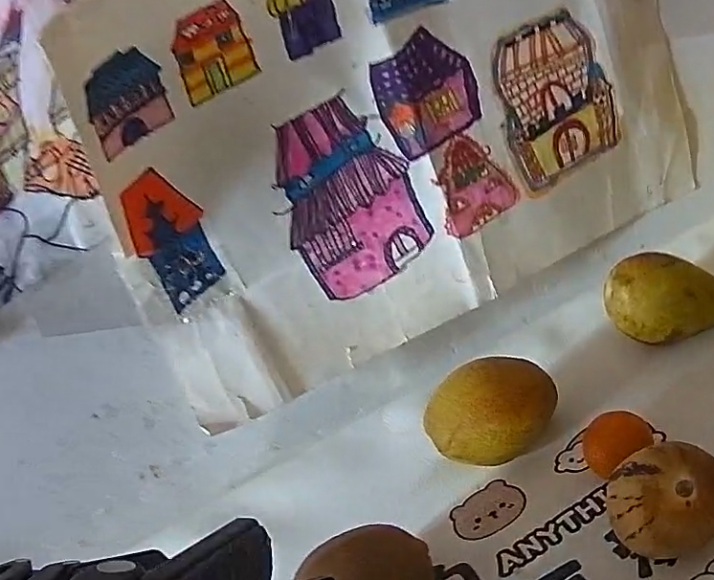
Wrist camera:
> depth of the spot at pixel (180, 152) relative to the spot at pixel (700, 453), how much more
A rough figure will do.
0.12 m
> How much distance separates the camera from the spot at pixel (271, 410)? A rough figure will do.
0.41 m
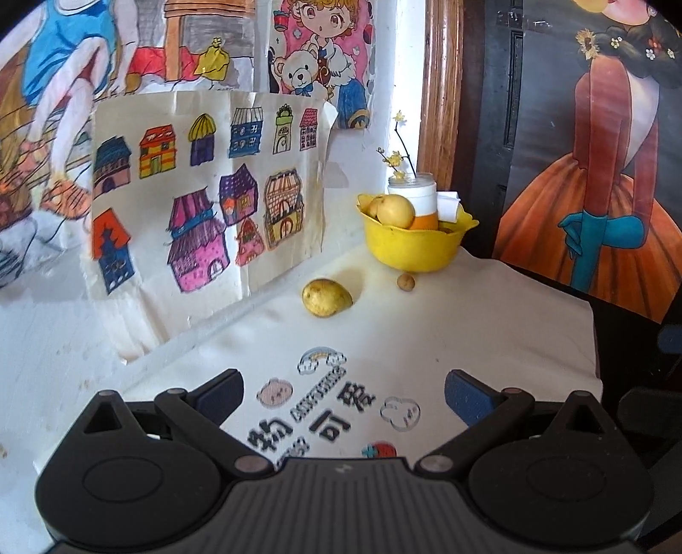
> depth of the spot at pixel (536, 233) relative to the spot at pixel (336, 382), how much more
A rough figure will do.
0.37 m
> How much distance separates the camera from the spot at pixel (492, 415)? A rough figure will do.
0.08 m
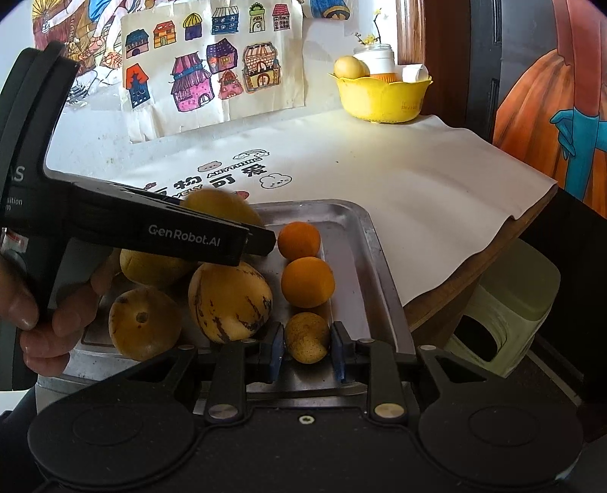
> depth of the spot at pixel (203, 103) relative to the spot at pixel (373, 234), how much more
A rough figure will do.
0.22 m
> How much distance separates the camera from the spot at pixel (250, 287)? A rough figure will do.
0.16 m
